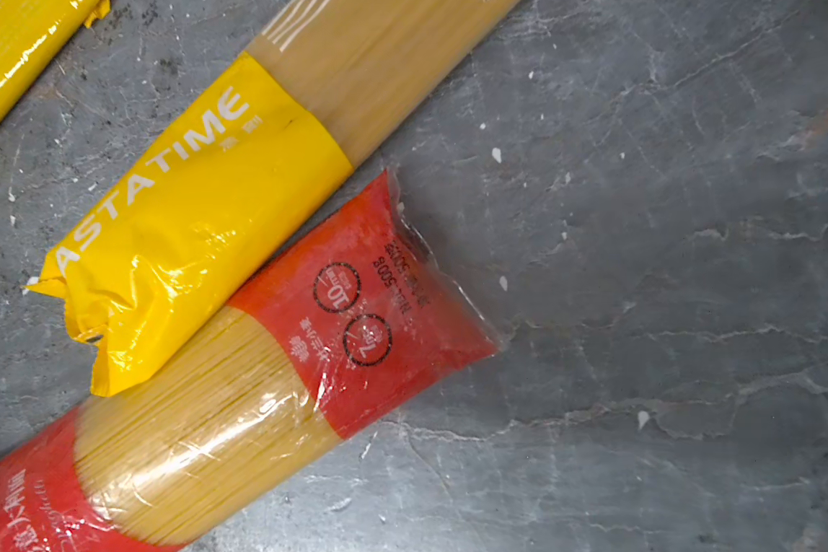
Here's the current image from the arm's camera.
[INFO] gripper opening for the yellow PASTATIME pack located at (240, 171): 7.2cm
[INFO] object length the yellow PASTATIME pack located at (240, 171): 14.7cm
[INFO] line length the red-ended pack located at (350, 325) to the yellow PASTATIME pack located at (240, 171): 8.5cm
